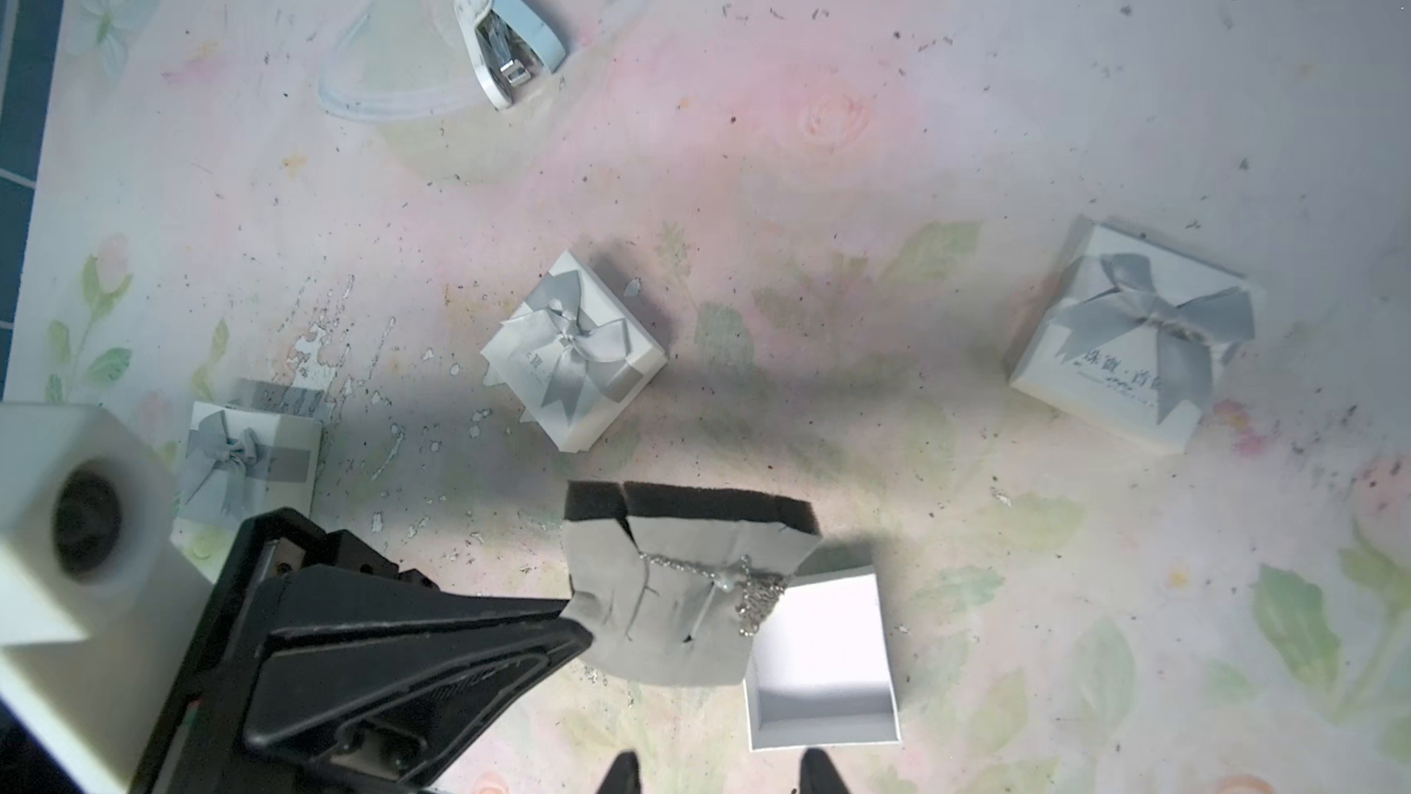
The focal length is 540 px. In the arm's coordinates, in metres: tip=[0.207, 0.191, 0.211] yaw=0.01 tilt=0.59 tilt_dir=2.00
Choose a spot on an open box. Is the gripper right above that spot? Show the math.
Open box: pixel (824, 683)
Going straight down, the gripper lands at: (811, 593)
Offset right in the picture ≈ 0.006 m
Offset up in the picture ≈ -0.043 m
Picture right, in the arm's axes = (cos(yaw), sin(yaw)) = (cos(0.01), sin(0.01)) = (1.000, 0.010)
Picture up, in the arm's axes = (-sin(yaw), cos(yaw)) = (-0.010, 1.000)
Move = offset right × picture right + offset up × picture up = 0.006 × (1.000, 0.010) + (-0.043) × (-0.010, 1.000) = (0.006, -0.043) m
Goal = tip + move = (0.207, 0.191) + (0.006, -0.043) = (0.213, 0.148) m
Distance to move = √(0.006² + (-0.043)²) = 0.043 m
Lined up (within 0.02 m)? 0.043 ≥ 0.02, so no
